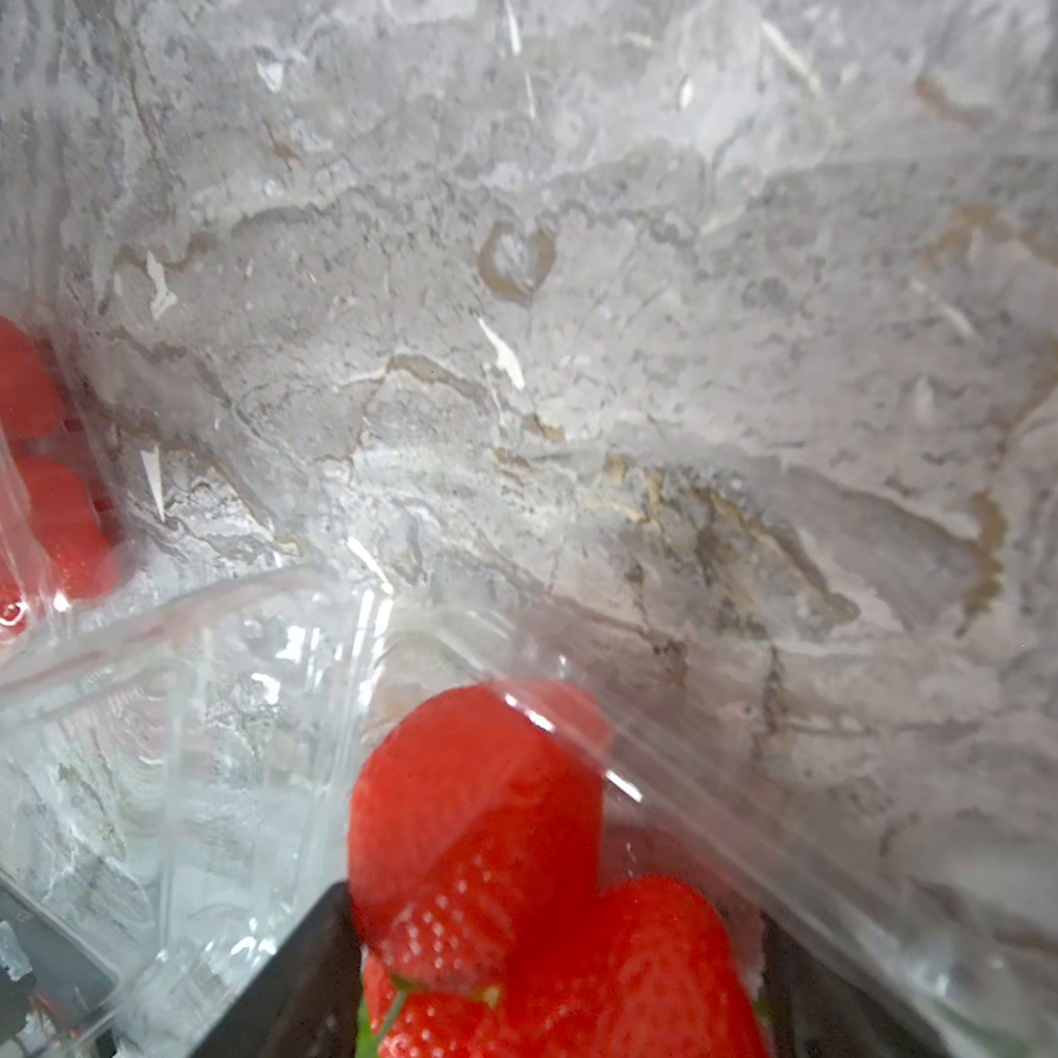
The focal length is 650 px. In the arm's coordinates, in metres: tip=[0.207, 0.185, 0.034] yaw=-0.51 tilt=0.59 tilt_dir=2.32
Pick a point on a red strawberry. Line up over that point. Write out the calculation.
Red strawberry: pixel (621, 1042)
Spot straight below the gripper: (572, 917)
Offset right in the picture: about 0.014 m
Offset up in the picture: about 0.000 m
Picture right, in the arm's axes = (cos(yaw), sin(yaw)) = (cos(-0.51), sin(-0.51)) = (0.873, -0.488)
Picture up, in the arm's axes = (-sin(yaw), cos(yaw)) = (0.488, 0.873)
Move = offset right * picture right + offset up * picture up = 0.014 * (0.873, -0.488) + 0.000 * (0.488, 0.873) = (0.012, -0.007) m
New position = tip + move = (0.207, 0.185) + (0.012, -0.007) = (0.219, 0.178) m
Distance to move = sqrt(0.012^2 + (-0.007)^2) = 0.014 m
Lined up already (within 0.02 m)? 0.014 < 0.02, so yes
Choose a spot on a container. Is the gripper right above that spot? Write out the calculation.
Container: pixel (132, 776)
Spot straight below the gripper: (572, 917)
Offset right in the picture: about -0.209 m
Offset up in the picture: about -0.070 m (as if seen from straight overhead; perspective puts the point's pixel above the landing spot)
Picture right, in the arm's axes = (cos(yaw), sin(yaw)) = (cos(-0.51), sin(-0.51)) = (0.873, -0.488)
Picture up, in the arm's axes = (-sin(yaw), cos(yaw)) = (0.488, 0.873)
Move = offset right * picture right + offset up * picture up = -0.209 * (0.873, -0.488) + (-0.070) * (0.488, 0.873) = (-0.217, 0.041) m
New position = tip + move = (0.207, 0.185) + (-0.217, 0.041) = (-0.010, 0.226) m
Distance to move = sqrt((-0.217)^2 + 0.041^2) = 0.221 m
Lined up (within 0.02 m)? 0.221 >= 0.02, so no
